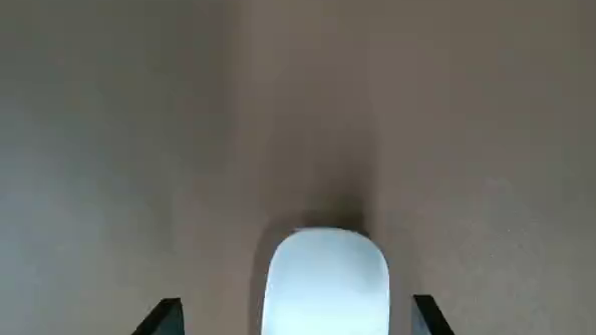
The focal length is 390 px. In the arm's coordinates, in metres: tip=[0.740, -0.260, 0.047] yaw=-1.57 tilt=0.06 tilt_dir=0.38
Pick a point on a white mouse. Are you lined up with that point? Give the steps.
White mouse: pixel (326, 304)
Going straight down, the gripper lands at: (304, 280)
Gap right in the image ≈ 0.010 m
Gap up in the image ≈ -0.011 m
Image right, in the arm's axes = (cos(yaw), sin(yaw)) = (cos(-1.57), sin(-1.57)) = (0.001, -1.000)
Image up, in the arm's axes = (-sin(yaw), cos(yaw)) = (1.000, 0.001)
Move = gap right * image right + gap up * image up = 0.010 * (0.001, -1.000) + (-0.011) * (1.000, 0.001) = (-0.011, -0.010) m
New position = tip + move = (0.740, -0.260) + (-0.011, -0.010) = (0.729, -0.270) m
Distance to move = sqrt((-0.011)^2 + (-0.010)^2) = 0.015 m
Lined up (within 0.02 m)? 0.015 < 0.02, so yes
